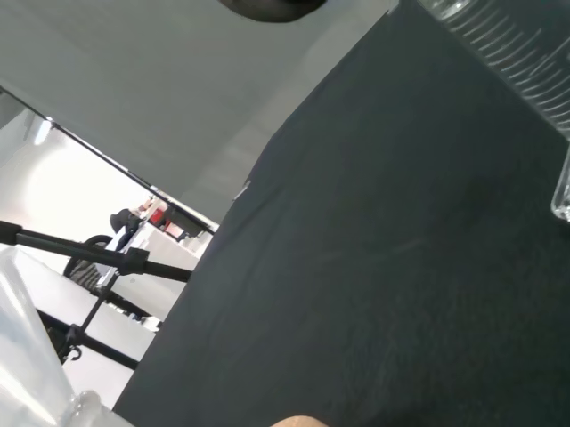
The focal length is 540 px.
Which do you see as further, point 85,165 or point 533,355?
point 85,165

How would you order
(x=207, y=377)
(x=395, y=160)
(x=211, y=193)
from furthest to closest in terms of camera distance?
(x=211, y=193) > (x=207, y=377) > (x=395, y=160)

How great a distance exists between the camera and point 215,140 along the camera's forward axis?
197.7 cm

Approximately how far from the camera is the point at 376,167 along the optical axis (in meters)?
0.371

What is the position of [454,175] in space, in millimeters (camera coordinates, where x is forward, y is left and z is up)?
(264, -81, 19)

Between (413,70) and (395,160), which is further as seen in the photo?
(413,70)

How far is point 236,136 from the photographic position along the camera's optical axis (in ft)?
6.337

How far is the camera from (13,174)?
5.327 m

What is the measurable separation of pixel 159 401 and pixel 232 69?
4.672 ft

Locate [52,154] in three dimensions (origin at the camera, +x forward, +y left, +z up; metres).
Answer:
(5.426, 2.325, 0.595)

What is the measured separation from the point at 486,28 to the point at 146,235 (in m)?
2.545

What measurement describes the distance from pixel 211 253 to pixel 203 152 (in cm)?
137.0

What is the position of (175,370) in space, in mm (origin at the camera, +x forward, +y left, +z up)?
(488, 100, -140)

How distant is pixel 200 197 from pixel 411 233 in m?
2.010

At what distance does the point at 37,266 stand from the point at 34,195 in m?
3.205

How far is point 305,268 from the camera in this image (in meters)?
0.363

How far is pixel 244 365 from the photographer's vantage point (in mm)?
346

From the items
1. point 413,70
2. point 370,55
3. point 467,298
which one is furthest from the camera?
point 370,55

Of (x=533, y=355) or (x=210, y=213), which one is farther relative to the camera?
(x=210, y=213)

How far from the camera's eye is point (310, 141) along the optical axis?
0.628 meters

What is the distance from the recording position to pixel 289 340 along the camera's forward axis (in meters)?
0.309

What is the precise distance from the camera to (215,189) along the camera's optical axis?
216.5cm

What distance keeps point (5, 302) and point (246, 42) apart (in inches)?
63.85
